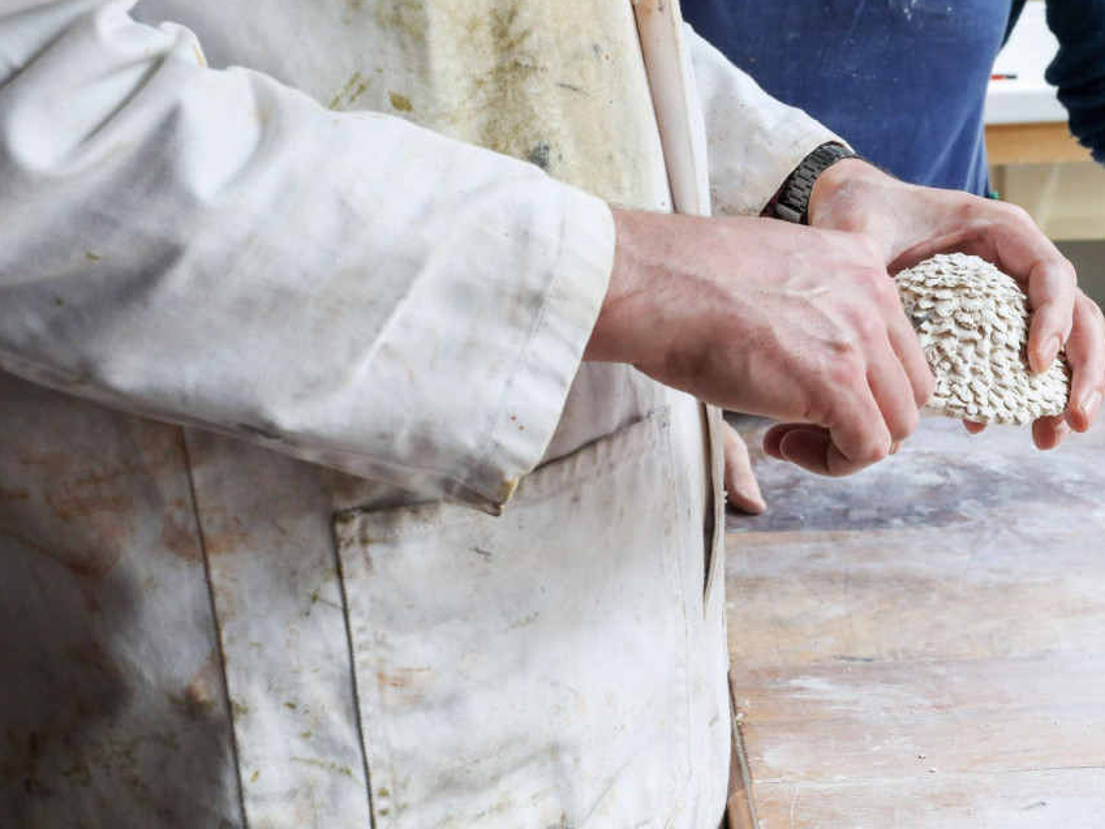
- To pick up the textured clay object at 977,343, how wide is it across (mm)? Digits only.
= 86
